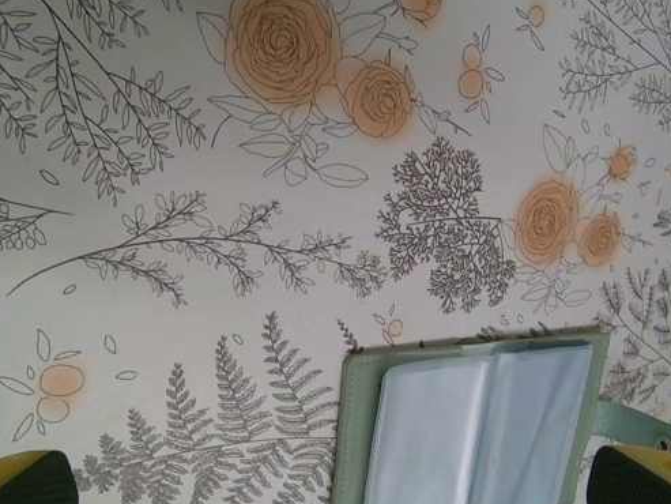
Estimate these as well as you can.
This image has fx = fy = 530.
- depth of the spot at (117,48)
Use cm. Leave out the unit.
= 15.3
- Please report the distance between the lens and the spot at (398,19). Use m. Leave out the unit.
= 0.194
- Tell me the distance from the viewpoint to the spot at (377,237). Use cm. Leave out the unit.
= 20.8
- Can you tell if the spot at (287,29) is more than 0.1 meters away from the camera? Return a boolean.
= True
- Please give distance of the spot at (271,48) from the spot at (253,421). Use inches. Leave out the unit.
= 5.2
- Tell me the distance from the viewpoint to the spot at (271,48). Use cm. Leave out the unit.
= 17.5
